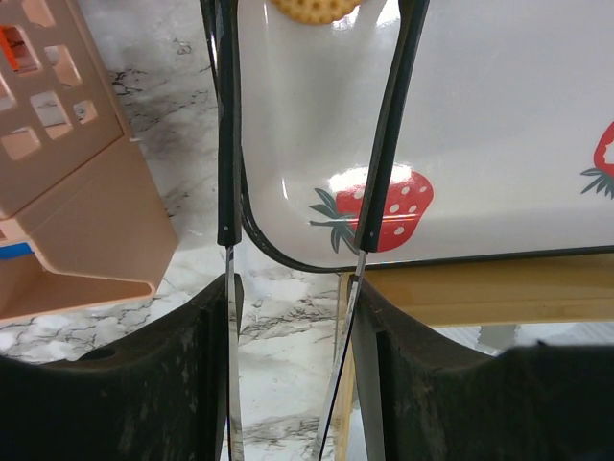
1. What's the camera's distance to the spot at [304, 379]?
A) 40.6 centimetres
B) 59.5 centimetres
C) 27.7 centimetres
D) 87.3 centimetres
C
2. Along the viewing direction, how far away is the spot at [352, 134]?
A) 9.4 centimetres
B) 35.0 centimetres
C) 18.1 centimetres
C
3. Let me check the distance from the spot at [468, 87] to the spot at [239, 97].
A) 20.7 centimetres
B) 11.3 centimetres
B
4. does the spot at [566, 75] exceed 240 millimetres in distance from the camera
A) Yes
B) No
B
